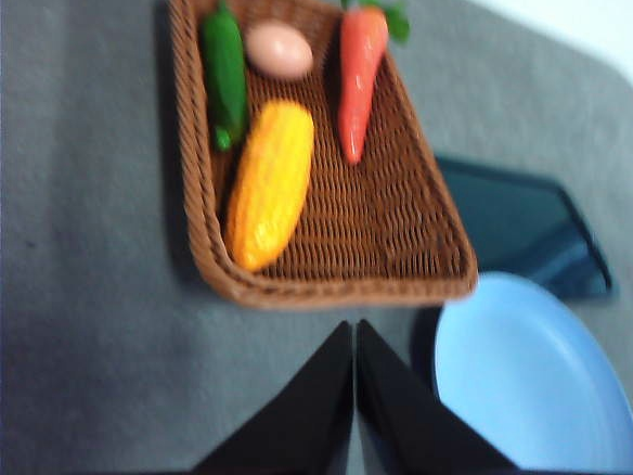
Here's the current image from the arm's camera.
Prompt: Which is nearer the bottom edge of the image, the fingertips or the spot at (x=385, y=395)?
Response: The spot at (x=385, y=395) is nearer the bottom of the image than the fingertips.

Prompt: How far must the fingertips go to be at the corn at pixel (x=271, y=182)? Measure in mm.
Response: Something like 200 mm.

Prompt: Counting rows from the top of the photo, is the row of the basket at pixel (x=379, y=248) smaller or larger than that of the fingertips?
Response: The row number is smaller for the basket at pixel (x=379, y=248).

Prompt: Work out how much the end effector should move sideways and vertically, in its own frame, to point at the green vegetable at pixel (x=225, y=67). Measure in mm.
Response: You'd move 98 mm to the left and 45 mm up.

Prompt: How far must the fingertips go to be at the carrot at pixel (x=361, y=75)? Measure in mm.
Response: Something like 356 mm.

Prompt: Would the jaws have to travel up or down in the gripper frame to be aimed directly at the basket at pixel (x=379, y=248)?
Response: For pointing at the basket at pixel (x=379, y=248), the required vertical shift in the end effector's frame is down.

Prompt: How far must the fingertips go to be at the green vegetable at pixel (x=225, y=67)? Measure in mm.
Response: Something like 301 mm.

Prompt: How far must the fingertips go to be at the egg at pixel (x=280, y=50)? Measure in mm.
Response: Something like 356 mm.

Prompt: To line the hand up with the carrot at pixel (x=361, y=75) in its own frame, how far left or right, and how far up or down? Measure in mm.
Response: To line the gripper up with the carrot at pixel (x=361, y=75) in its own frame, it should move 5 mm to the right and 34 mm up.

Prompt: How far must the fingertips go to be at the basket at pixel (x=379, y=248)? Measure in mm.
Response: Something like 277 mm.

